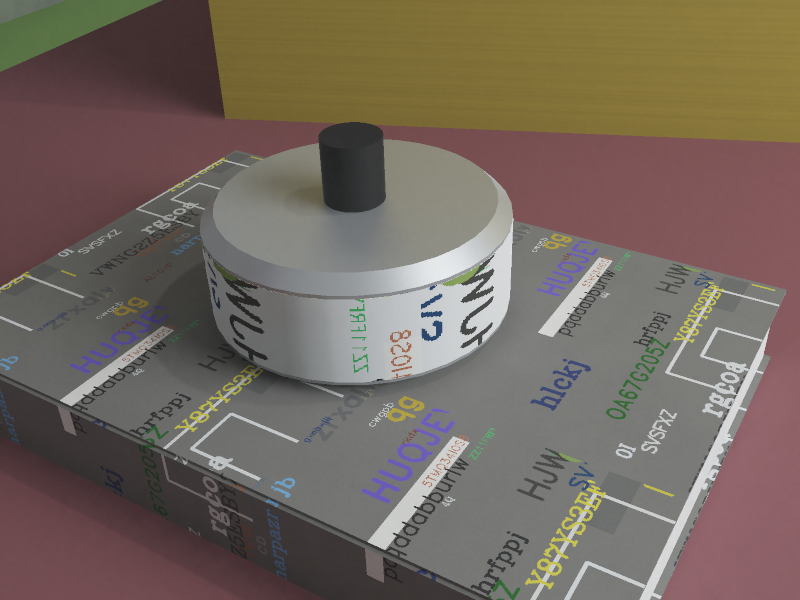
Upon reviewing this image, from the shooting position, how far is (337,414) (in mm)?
231

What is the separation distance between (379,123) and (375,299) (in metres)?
0.239

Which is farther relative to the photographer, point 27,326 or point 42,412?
point 27,326

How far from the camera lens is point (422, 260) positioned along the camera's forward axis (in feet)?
0.735

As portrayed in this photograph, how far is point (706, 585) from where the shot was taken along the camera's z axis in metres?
0.216

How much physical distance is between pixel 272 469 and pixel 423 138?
246 mm

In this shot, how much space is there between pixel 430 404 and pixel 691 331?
7.8cm

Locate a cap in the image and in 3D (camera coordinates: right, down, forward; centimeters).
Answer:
[352, 166], at (-1.2, -3.4, 23.7)

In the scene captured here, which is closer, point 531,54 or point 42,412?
point 42,412

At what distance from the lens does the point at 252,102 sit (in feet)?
1.475

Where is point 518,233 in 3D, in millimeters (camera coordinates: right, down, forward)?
(39, -22, 304)

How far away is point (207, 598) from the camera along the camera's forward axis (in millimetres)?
217

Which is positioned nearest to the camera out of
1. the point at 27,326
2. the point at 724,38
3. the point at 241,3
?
the point at 27,326

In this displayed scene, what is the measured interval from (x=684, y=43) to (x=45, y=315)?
0.283 metres

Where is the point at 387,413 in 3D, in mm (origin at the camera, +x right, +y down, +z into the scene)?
(-3, 28, 231)

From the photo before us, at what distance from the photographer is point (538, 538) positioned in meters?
0.196

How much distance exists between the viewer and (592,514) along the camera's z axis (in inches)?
7.93

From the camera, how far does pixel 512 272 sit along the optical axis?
28.4 cm
